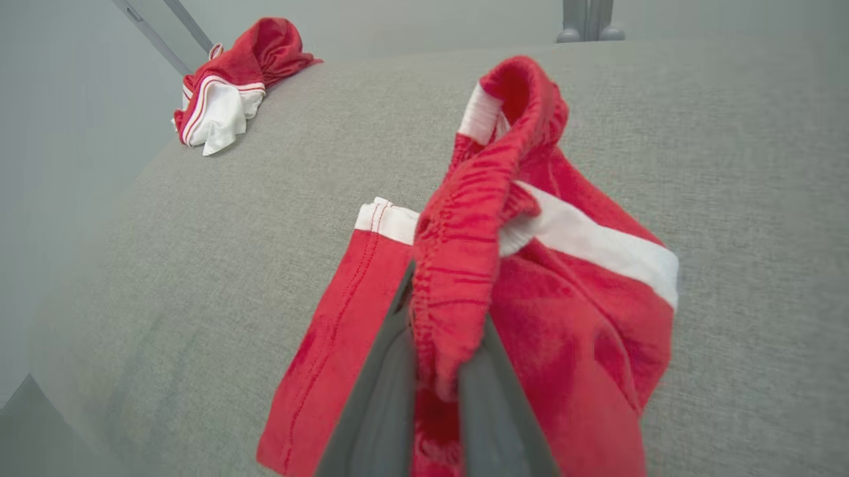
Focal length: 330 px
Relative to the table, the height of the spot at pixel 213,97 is 30 millimeters.
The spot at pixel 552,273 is 67 millimeters above the table.
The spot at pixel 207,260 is 0 millimeters above the table.
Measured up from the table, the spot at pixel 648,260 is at 46 millimeters.
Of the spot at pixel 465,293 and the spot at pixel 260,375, the spot at pixel 260,375 is lower.
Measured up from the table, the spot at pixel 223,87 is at 34 millimeters.
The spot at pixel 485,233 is 110 millimeters above the table.
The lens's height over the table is 177 millimeters.
